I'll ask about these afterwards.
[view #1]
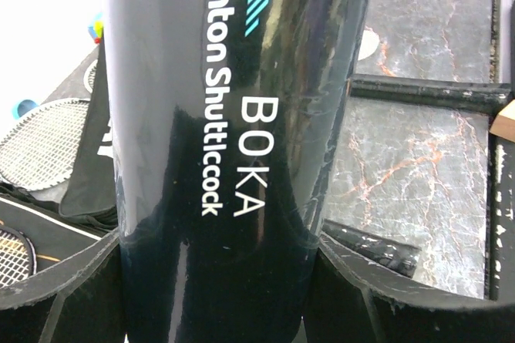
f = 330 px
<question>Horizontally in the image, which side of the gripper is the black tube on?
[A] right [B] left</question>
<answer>A</answer>
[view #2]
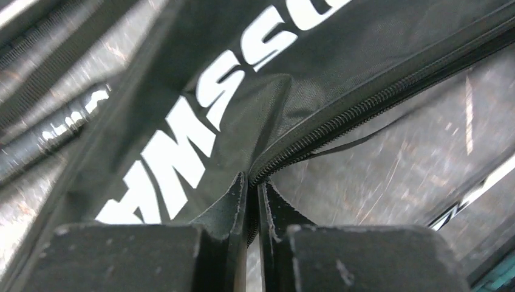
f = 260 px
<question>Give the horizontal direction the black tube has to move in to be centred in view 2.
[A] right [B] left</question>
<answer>A</answer>
